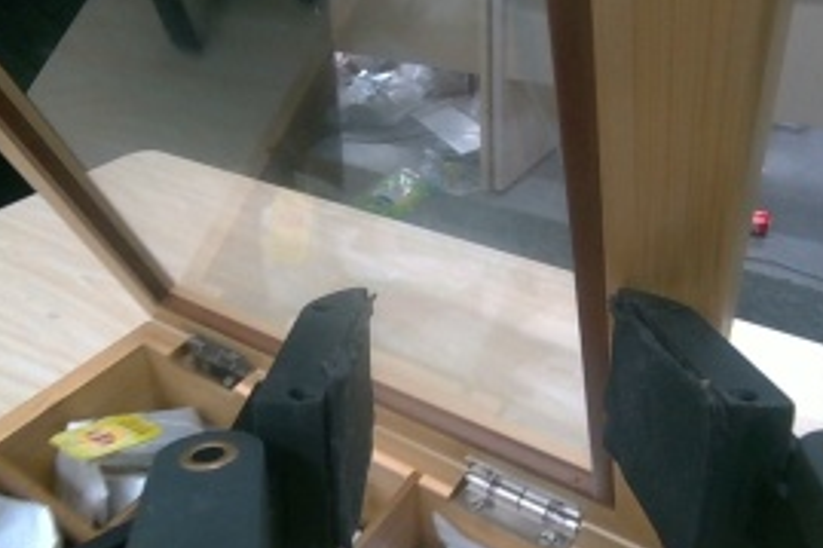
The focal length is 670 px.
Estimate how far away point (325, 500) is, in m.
0.073
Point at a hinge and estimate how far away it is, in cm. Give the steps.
Pixel: (491, 494)
Endpoints: (463, 481), (573, 534)
Apparent span = √((573 − 463)² + (534 − 481)²) = 122 px
Real span ≈ 3.7 cm
Depth = focal length × real span / apparent span = 670 × 3.7 / 122 = 20.3 cm
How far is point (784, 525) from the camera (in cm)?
7.0
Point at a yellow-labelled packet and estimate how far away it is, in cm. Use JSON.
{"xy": [126, 430], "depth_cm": 24.8}
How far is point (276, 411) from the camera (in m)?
0.071
